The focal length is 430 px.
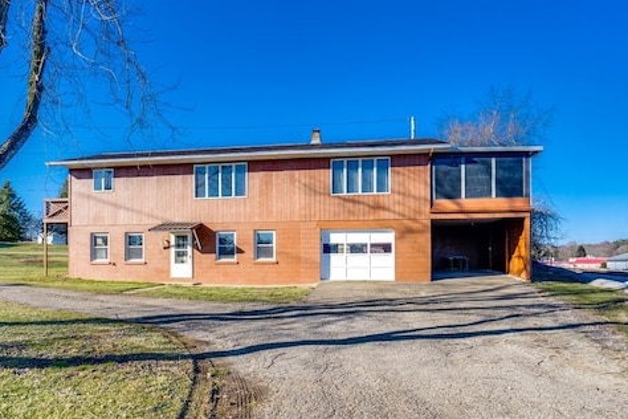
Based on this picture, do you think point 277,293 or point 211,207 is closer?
point 277,293

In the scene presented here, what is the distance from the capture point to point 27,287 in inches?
537

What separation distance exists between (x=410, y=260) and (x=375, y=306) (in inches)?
242

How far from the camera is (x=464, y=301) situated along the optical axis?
10.7 metres

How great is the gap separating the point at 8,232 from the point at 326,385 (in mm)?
48538

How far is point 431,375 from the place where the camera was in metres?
4.73

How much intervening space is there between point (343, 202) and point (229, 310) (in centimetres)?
790

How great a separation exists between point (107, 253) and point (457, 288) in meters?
13.8

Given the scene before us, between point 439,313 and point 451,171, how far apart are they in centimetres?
795

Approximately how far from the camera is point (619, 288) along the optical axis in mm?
13274

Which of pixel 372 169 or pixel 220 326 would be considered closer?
pixel 220 326

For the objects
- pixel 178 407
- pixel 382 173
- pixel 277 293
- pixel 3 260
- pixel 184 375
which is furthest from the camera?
pixel 3 260

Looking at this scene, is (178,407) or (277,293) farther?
(277,293)

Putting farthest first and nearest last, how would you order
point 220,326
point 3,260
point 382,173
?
1. point 3,260
2. point 382,173
3. point 220,326

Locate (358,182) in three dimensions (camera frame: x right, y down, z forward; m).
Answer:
(1.65, -0.99, 16.20)

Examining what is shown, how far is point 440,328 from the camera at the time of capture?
7.38 metres

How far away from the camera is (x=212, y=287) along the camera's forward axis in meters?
15.1

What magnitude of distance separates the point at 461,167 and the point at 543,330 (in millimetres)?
9250

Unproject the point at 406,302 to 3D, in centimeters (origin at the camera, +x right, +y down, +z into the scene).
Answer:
(229, 235, 1061)

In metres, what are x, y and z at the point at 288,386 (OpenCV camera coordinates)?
(-0.27, 1.85, 4.33)

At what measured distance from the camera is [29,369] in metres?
4.44

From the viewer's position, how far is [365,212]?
1602cm

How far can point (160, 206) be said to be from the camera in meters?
17.2
